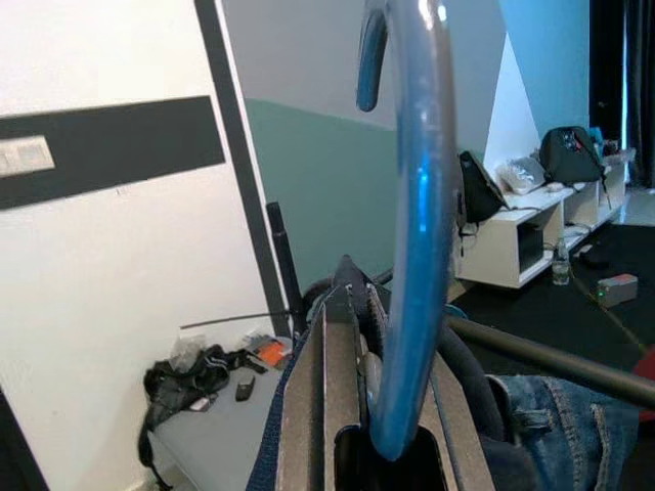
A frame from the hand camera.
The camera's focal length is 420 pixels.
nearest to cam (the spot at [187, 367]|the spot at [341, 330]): the spot at [341, 330]
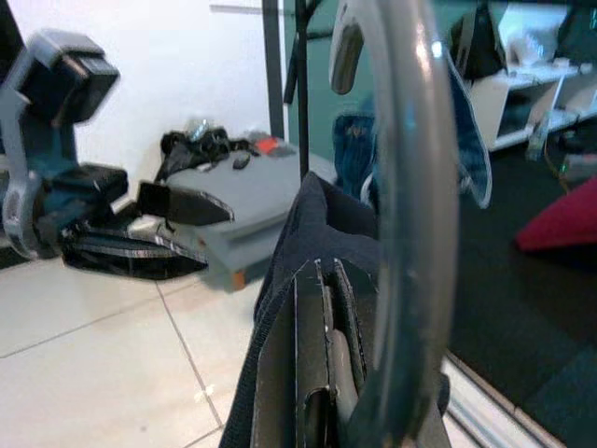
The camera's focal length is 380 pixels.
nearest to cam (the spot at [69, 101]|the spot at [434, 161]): the spot at [434, 161]
